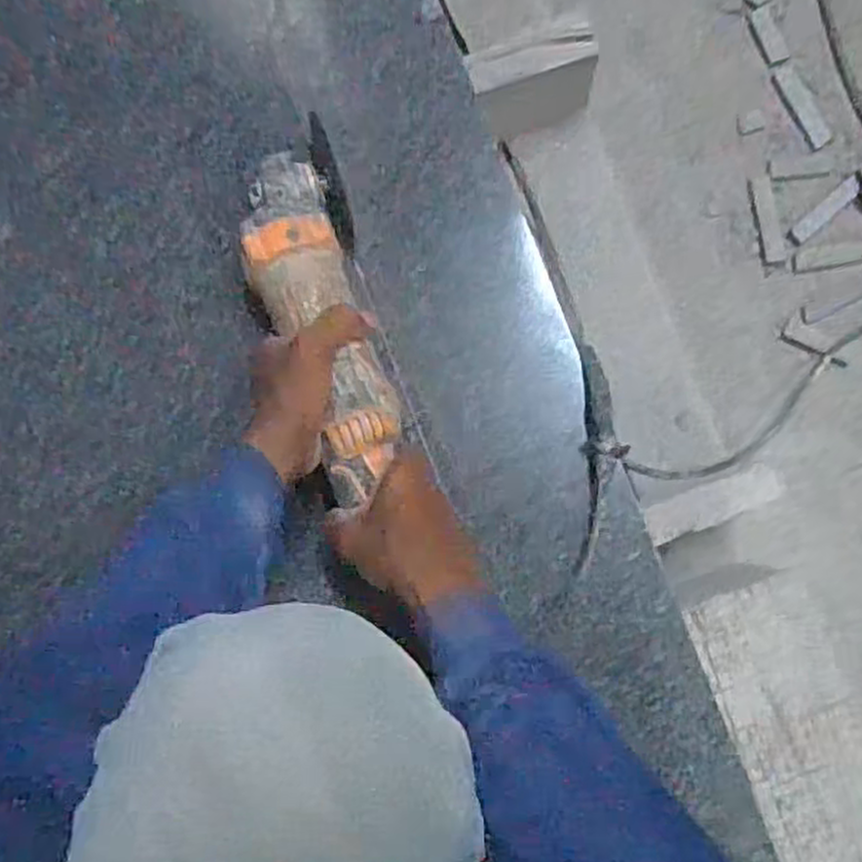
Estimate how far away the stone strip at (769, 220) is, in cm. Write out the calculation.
Edge pixels: (758, 175), (779, 267)
True size ≈ 8.9 cm
Apparent size = √((779 - 758)² + (267 - 175)²) = 94 px
Focal length ≈ 780 px
Distance from the camera = focal length × true size / apparent size = 780 × 8.9 / 94 = 73.9 cm
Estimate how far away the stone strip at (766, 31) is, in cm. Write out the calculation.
Edge pixels: (754, 8), (780, 62)
True size ≈ 5.7 cm
Apparent size = √((780 - 754)² + (62 - 8)²) = 60 px
Distance from the camera = focal length × true size / apparent size = 780 × 5.7 / 60 = 74.1 cm
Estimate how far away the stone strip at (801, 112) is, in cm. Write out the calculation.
Edge pixels: (777, 66), (825, 145)
True size ≈ 8.8 cm
Apparent size = √((825 - 777)² + (145 - 66)²) = 92 px
Distance from the camera = focal length × true size / apparent size = 780 × 8.8 / 92 = 74.6 cm
